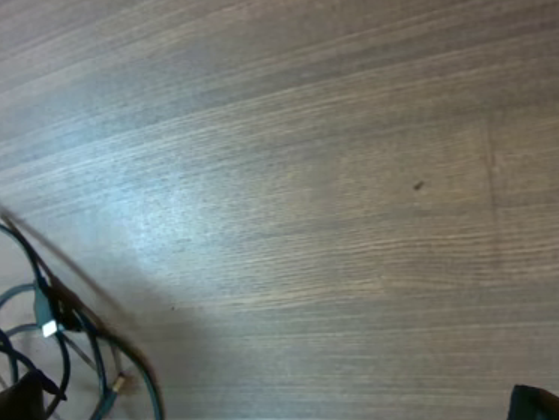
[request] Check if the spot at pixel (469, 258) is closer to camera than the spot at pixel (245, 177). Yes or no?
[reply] Yes
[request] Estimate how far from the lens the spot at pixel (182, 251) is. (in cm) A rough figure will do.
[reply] Roughly 38 cm from the viewpoint.
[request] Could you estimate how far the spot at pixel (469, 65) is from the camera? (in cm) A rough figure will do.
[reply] Estimated at 30 cm.
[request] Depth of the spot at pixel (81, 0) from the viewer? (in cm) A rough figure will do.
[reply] Roughly 39 cm from the viewpoint.
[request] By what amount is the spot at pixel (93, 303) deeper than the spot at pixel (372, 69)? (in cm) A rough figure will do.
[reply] Depth difference is 9 cm.
